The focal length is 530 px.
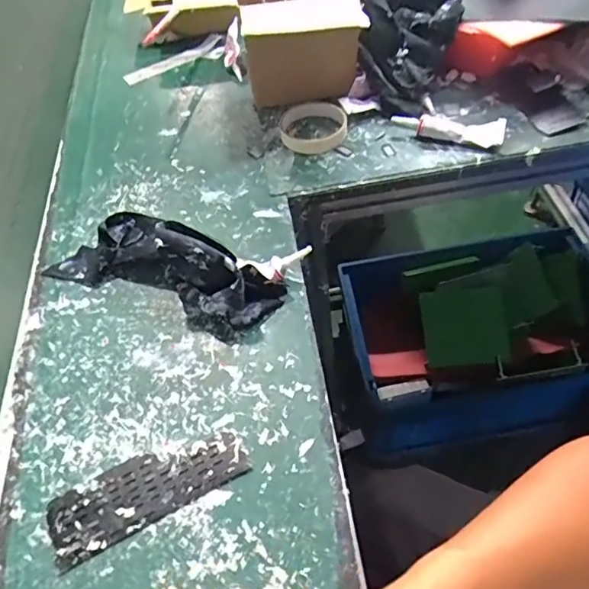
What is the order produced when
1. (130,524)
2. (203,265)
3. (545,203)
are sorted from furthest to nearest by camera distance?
1. (545,203)
2. (203,265)
3. (130,524)

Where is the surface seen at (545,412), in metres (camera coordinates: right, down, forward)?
(0.485, 0.227, 1.018)

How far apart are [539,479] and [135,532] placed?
0.957 ft

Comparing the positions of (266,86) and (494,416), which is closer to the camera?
(266,86)

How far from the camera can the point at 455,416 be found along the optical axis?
1.070 metres

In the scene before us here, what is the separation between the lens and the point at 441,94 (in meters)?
0.689

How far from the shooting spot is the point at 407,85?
668 mm

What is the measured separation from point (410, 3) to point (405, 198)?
28.7 centimetres

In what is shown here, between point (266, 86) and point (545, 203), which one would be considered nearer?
point (266, 86)

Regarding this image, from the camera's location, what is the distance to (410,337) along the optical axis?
113.8 centimetres

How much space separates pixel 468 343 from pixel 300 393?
780mm

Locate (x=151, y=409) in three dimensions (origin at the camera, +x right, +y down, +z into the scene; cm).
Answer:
(-12.5, 10.0, 46.0)

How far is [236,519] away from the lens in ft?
1.307

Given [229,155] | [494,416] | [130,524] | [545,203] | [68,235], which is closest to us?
[130,524]

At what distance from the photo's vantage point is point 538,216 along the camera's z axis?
1.514 metres

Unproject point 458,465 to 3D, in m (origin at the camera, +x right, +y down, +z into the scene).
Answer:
(0.353, 0.369, 1.137)

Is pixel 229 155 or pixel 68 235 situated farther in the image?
pixel 229 155

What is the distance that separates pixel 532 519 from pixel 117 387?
346mm

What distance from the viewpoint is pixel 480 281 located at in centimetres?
110.3

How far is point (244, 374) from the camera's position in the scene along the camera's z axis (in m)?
0.473

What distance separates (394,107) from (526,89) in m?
0.169

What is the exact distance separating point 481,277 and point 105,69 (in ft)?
2.652

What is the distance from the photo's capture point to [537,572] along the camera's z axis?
11.75 inches
